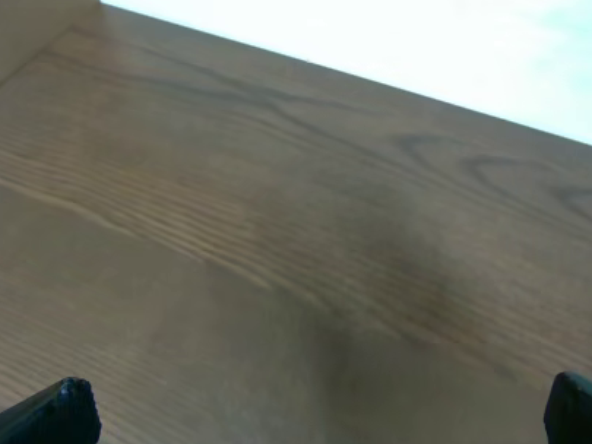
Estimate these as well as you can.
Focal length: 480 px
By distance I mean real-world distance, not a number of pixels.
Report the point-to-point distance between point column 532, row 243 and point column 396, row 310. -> Approx. 181 mm
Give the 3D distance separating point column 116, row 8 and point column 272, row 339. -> Approx. 594 mm
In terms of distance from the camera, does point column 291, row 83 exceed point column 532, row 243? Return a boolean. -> True
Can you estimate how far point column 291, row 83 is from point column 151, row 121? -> Approx. 194 mm
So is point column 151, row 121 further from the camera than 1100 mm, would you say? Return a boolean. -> False
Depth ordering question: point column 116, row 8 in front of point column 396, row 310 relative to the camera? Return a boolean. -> False
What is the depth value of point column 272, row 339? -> Approx. 445 mm
